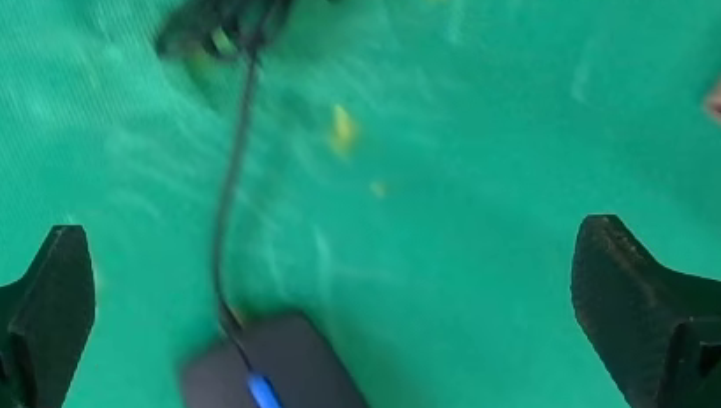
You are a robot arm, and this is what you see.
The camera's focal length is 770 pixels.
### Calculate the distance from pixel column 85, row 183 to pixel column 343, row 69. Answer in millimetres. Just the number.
89

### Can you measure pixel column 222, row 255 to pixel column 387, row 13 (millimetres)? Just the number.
97

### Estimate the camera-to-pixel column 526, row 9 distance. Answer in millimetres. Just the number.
264

